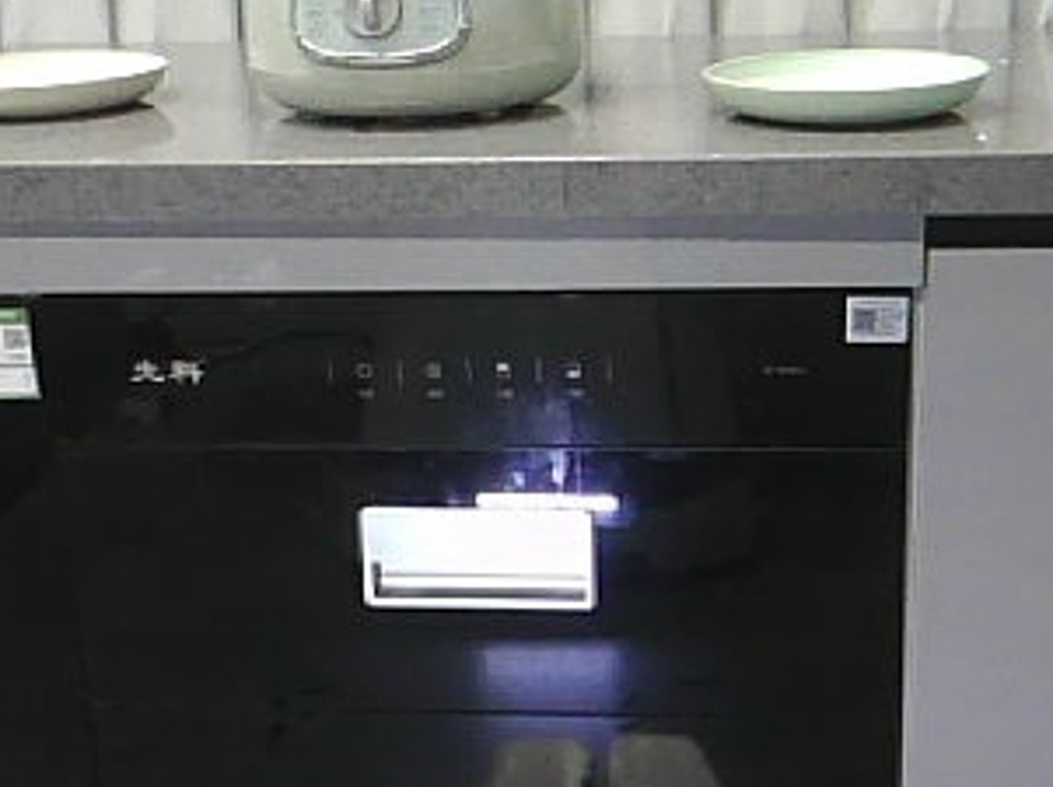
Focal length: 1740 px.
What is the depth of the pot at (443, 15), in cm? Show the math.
True span: about 25.5 cm
Opposite edges: (241, 20), (584, 12)
Span in the image = sqrt((584 - 241)^2 + (20 - 12)^2) = 343 px
Depth = focal length * true span / span in the image = 1740 * 25.5 / 343 = 129.4 cm
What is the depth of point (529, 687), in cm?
124.8
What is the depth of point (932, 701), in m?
1.223
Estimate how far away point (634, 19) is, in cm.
173.1
